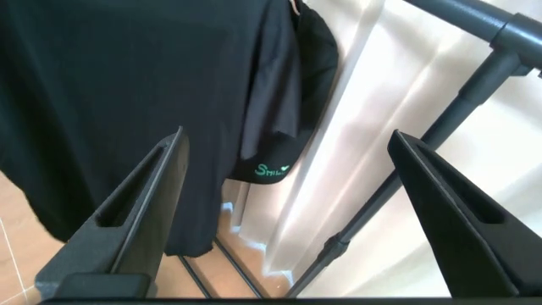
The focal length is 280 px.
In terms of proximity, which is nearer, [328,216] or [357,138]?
[357,138]

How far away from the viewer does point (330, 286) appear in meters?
1.028

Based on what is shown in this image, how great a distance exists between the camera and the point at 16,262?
3.145ft

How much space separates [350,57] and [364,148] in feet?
0.692

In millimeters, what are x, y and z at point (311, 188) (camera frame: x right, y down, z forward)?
(116, 96, 755)

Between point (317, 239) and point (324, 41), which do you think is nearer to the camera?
point (324, 41)

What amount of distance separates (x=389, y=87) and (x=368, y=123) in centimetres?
8.5

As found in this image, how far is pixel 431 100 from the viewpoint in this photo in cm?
46.6

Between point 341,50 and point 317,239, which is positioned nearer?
point 341,50

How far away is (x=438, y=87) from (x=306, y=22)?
245 mm

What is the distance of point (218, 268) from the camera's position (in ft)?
3.726

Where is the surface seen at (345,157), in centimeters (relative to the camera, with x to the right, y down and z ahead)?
(17.7, 0.8, 63.1)

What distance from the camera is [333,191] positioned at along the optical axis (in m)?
0.743

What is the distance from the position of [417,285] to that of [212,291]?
0.749m

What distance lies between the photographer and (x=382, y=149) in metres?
0.575

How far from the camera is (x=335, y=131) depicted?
0.585 meters

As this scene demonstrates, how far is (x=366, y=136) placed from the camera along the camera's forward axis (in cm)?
57.9

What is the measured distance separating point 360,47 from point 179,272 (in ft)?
3.467

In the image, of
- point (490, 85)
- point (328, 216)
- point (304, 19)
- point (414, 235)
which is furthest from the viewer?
point (328, 216)

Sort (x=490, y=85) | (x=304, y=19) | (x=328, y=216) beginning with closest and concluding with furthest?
(x=490, y=85)
(x=304, y=19)
(x=328, y=216)

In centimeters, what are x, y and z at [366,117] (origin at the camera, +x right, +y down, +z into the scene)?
(19.3, -7.3, 54.3)

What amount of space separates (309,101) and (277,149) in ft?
0.482

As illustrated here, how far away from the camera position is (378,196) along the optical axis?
344 mm
